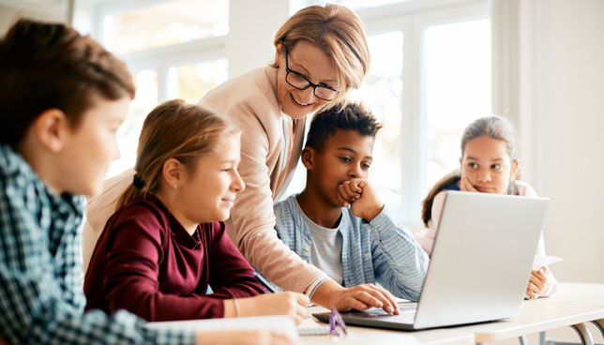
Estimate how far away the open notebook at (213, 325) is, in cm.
86.7
